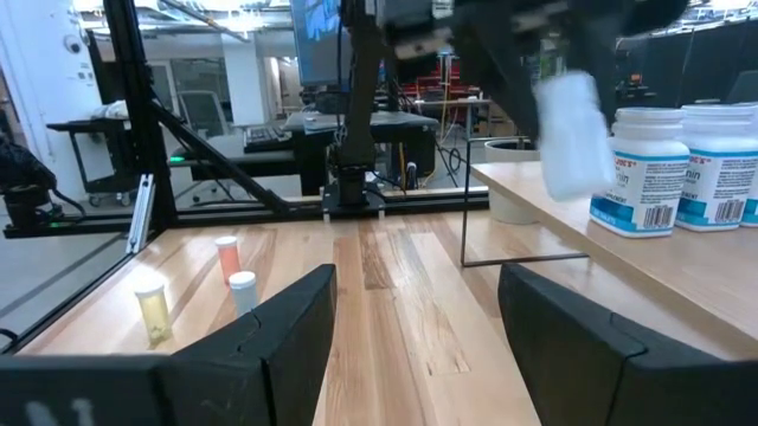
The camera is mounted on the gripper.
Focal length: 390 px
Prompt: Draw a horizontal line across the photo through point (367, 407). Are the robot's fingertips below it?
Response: no

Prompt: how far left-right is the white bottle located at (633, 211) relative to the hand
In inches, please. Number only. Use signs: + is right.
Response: 6.1

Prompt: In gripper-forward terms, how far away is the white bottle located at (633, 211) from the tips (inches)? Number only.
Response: 5.6

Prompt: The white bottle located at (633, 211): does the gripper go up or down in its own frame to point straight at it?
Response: down

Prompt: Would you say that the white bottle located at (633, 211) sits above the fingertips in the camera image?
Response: yes

